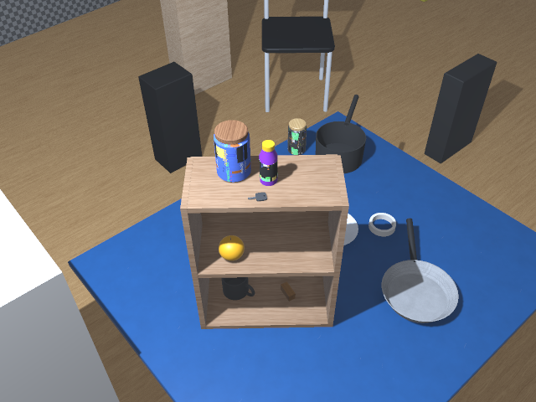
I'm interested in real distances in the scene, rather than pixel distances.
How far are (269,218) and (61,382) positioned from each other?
2.338ft

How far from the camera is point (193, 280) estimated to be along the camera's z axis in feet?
4.989

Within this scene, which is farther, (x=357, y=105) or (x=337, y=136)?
(x=357, y=105)

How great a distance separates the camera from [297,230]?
5.301 ft

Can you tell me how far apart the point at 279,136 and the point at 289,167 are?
2000 mm

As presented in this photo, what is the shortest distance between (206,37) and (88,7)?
1.645 meters

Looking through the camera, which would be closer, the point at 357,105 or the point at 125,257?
the point at 125,257

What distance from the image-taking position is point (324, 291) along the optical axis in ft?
5.809

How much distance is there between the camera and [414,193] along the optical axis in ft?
6.952

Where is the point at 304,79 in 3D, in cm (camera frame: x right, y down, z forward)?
(25.7, -85.3, 385.8)

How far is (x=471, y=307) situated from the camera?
1744 millimetres

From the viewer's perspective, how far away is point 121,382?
2.256 meters

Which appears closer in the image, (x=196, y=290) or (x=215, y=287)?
(x=196, y=290)

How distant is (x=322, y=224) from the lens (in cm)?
163.4

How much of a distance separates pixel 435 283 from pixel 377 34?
2976 mm

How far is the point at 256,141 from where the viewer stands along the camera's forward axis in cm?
336.9

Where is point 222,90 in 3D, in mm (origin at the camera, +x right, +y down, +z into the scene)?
(-315, -766, 3777)
